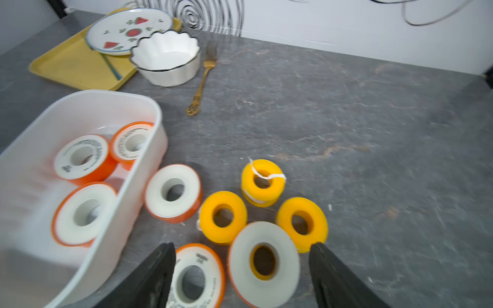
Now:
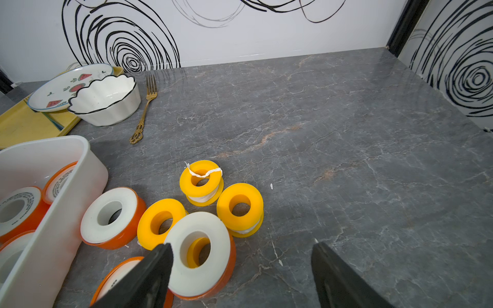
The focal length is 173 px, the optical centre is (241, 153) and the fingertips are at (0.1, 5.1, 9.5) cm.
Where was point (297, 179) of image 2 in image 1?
[357, 208]
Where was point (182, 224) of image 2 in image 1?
[251, 229]
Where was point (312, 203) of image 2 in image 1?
[371, 239]
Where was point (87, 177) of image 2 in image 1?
[156, 147]
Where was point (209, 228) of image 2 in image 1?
[278, 243]
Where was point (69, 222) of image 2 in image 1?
[138, 189]
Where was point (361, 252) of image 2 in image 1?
[415, 306]
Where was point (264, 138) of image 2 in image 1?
[327, 151]
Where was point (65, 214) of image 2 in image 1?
[137, 181]
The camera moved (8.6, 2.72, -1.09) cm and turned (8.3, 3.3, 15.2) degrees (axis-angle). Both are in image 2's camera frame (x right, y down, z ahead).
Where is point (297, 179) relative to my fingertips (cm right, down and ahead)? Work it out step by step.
Same point in image 1: (357, 208)
Lens distortion: small
Without the rotation = (357, 208) rotated by (-8.3, -3.3, -15.2) degrees = (361, 202)
Parallax in x = 361 - 297 = 64 px
Pixels from centre = 361 - 241 = 120 px
Depth = (focal length * move right - pixels from centre * move ahead) / parallax = (173 * 8.6 - 120 * (-1.09)) / 64 = (1487.8 - (-130.8)) / 64 = 1618.6 / 64 = 25.3 cm
Right of the camera ~ 8.2 cm
Down from the camera ~ 3.6 cm
From the fingertips = (right, down, depth) - fingertips = (8.2, 3.6, 25.3) - (0.1, 5.1, 9.5) = (8.1, -1.5, 15.8) cm
Would the fingertips close on that exact spot? no
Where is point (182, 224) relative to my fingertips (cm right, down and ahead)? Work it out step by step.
Same point in image 1: (251, 229)
Lens distortion: small
Without the rotation = (251, 229) rotated by (-8.3, -3.3, -15.2) degrees = (266, 256)
Parallax in x = 266 - 182 = 84 px
Pixels from centre = 266 - 241 = 25 px
Depth = (focal length * move right - pixels from centre * move ahead) / parallax = (173 * 8.6 - 25 * (-1.09)) / 84 = (1487.8 - (-27.25)) / 84 = 1515.05 / 84 = 18.0 cm
Right of the camera ~ -6.2 cm
Down from the camera ~ 6.9 cm
From the fingertips = (right, down, depth) - fingertips = (-6.2, 6.9, 18.0) - (0.1, 5.1, 9.5) = (-6.3, 1.8, 8.5) cm
Would the fingertips close on that exact spot? no
